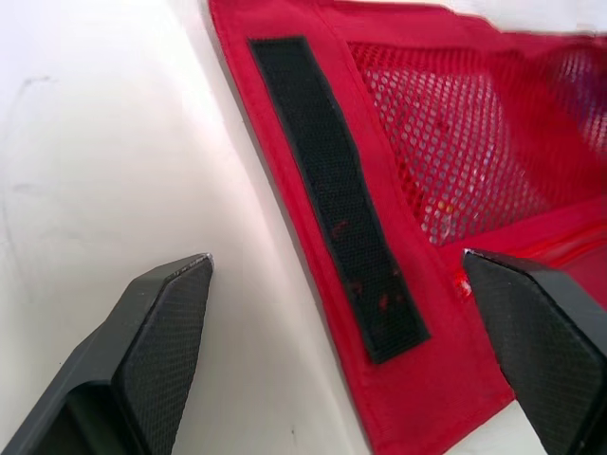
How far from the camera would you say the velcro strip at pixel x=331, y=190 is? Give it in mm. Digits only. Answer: 115
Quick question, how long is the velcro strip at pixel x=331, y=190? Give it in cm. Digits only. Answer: 11.0
